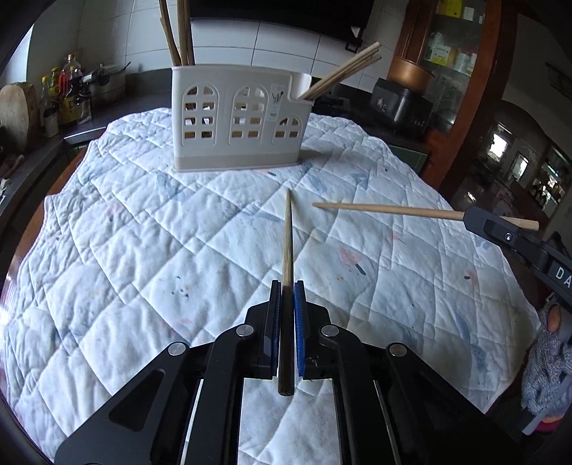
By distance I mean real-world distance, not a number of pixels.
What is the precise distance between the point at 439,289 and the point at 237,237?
234 mm

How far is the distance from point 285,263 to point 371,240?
13.4cm

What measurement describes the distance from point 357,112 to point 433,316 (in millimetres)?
1061

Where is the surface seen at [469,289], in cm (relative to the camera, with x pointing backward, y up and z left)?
(-21.3, -7.7, -24.2)

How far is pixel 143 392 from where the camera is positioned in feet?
0.143

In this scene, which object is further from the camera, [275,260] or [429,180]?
[429,180]

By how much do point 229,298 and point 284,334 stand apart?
0.079 metres

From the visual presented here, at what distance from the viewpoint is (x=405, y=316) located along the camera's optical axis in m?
0.176

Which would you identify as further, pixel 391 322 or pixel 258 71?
pixel 258 71

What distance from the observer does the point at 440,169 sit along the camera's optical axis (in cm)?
89.8

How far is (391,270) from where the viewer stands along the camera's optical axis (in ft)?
0.706

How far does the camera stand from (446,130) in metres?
0.856

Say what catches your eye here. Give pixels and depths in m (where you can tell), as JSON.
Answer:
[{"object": "white quilted cloth", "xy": [143, 233], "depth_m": 0.184}, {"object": "cream plastic utensil holder", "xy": [236, 122], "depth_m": 0.247}, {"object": "darker wooden chopstick", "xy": [288, 243]}]

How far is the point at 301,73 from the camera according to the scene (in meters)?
0.274

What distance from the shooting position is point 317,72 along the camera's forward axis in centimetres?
96.8

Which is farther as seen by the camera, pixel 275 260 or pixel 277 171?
pixel 277 171

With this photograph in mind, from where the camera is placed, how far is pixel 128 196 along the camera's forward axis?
0.215m

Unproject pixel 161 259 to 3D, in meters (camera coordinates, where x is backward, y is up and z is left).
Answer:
(-0.170, -0.024, 0.111)
